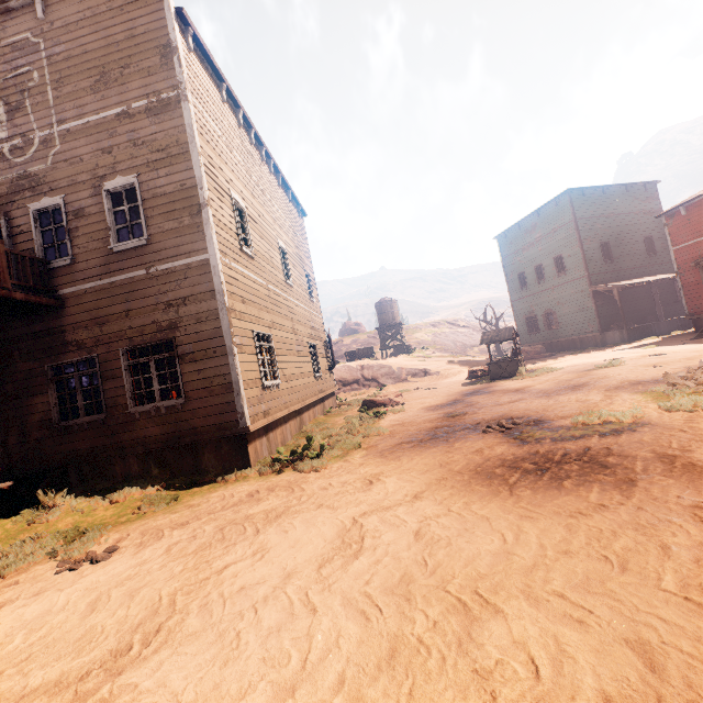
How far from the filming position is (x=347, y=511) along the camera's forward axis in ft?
15.0

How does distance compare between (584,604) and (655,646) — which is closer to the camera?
(655,646)

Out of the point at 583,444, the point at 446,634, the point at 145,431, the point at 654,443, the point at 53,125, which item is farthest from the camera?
the point at 53,125

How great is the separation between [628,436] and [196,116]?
11.1 meters

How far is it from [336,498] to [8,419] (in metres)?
8.90

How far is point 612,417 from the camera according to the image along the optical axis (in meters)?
6.30

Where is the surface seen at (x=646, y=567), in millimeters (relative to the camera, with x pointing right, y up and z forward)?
(2122, -1553, 2529)

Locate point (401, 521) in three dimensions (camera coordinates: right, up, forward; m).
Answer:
(0.58, -1.96, 4.05)

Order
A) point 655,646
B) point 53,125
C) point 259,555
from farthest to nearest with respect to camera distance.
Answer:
point 53,125
point 259,555
point 655,646

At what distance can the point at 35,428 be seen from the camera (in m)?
8.52

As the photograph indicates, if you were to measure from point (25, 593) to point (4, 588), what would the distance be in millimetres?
632

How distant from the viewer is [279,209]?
1509cm

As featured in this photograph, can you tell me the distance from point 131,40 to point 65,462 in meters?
10.2

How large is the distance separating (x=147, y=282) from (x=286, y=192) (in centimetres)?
1088

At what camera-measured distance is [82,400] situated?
8.46m

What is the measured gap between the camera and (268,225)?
42.2 ft

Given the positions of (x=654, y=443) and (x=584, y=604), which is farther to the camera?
(x=654, y=443)

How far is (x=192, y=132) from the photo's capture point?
26.9 ft

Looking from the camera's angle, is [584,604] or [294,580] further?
[294,580]

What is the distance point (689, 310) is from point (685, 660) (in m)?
25.5

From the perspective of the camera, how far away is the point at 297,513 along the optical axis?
493 centimetres

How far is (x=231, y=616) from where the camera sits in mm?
2920

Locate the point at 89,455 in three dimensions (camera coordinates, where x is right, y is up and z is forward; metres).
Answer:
(-6.18, -2.45, 8.29)
